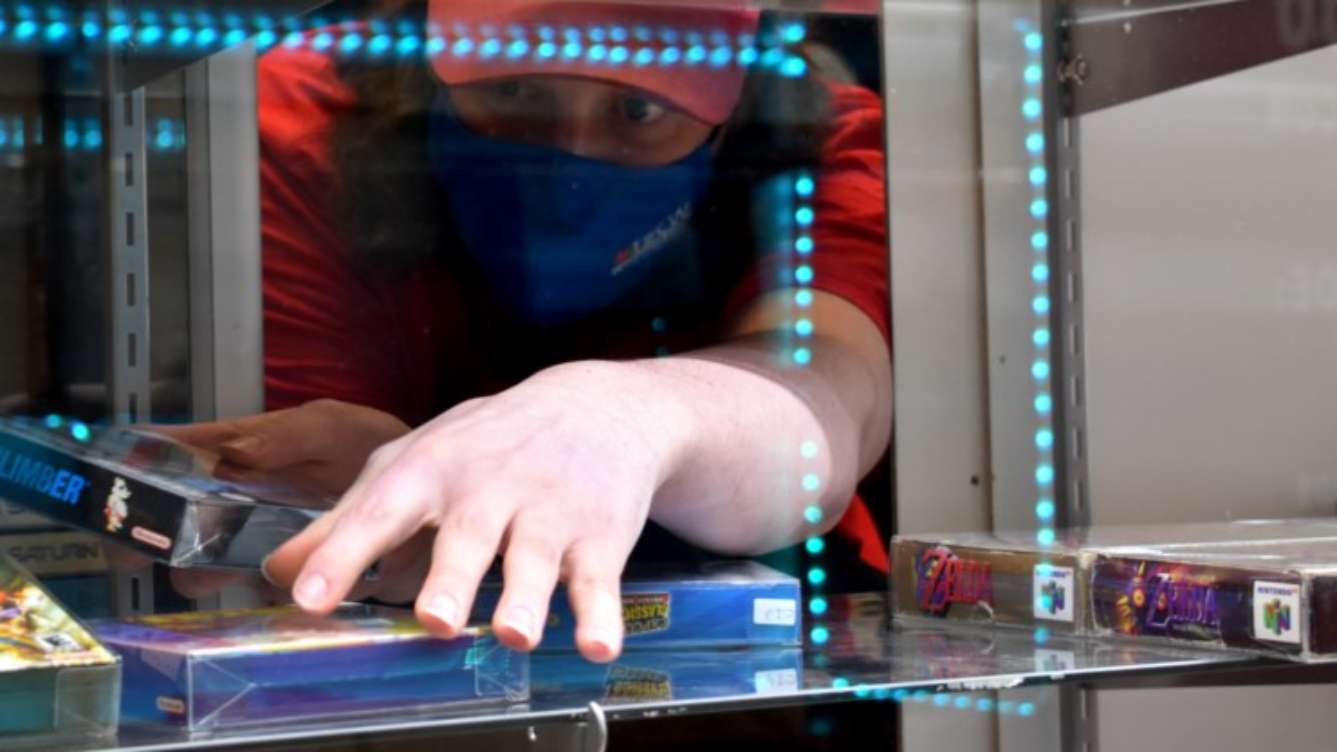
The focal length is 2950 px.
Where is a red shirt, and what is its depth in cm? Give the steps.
Location: (448, 300)
Opposite edges: (264, 278), (881, 256)
Apparent size = √((881 − 264)² + (278 − 256)²) = 617 px
Actual size ≈ 34.1 cm
Depth = focal length × actual size ÷ apparent size = 2950 × 34.1 ÷ 617 = 163.0 cm
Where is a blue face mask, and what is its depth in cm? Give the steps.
Location: (560, 217)
Opposite edges: (437, 177), (675, 238)
Apparent size = √((675 − 437)² + (238 − 177)²) = 246 px
Actual size ≈ 13.9 cm
Depth = focal length × actual size ÷ apparent size = 2950 × 13.9 ÷ 246 = 166.7 cm
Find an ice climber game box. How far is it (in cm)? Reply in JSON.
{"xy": [125, 487], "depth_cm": 133.3}
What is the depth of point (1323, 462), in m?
1.791
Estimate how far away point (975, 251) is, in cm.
173.7
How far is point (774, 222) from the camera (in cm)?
170.2
